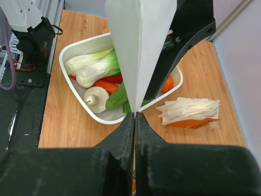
Operator: Check whether the filter seen at (139, 40) sits less than 8.6 centimeters away from the jaw tips. Reply YES or NO.
Robot: YES
